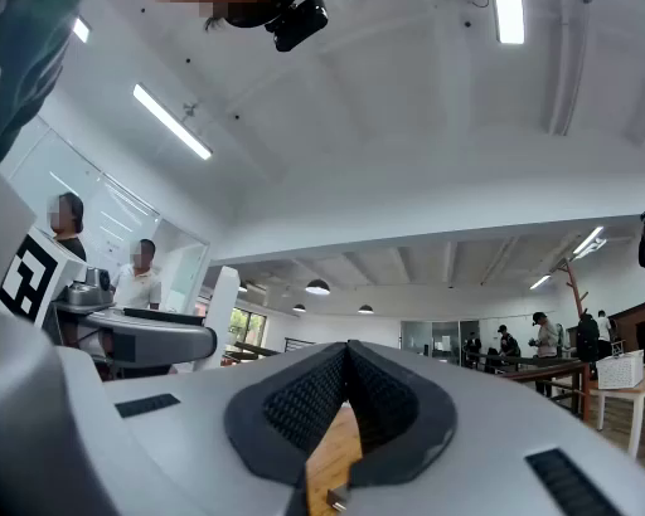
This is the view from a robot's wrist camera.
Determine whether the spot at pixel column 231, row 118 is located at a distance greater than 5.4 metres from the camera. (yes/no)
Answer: no
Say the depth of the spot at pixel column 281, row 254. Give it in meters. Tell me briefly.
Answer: Approximately 2.41 metres.
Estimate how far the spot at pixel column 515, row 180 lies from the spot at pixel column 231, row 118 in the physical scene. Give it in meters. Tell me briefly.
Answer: Approximately 3.57 metres.
